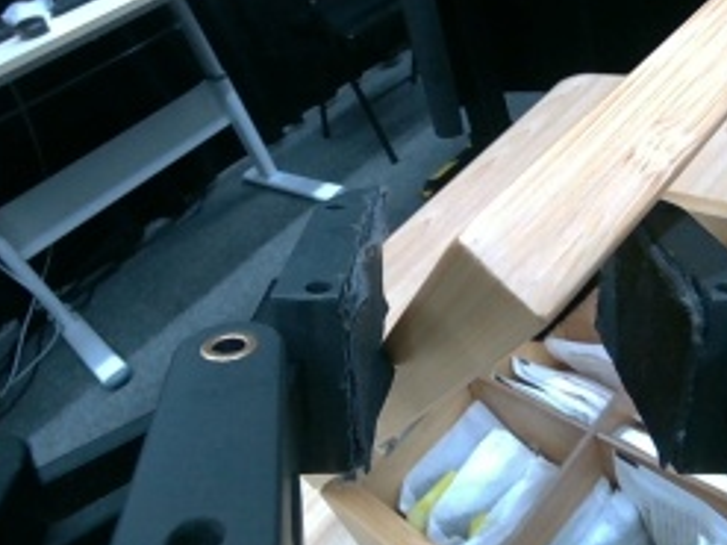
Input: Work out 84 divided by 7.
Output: 12
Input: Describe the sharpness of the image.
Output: Somewhat soft and low resolution
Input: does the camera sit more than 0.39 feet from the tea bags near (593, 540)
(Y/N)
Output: Y
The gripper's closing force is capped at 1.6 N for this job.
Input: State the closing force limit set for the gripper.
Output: The closing force limit is 1.6 N.
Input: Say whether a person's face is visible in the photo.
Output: No, no face is visible in the photo.
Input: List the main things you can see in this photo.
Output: Wooden box, paper packets, gripper, desk, carpet
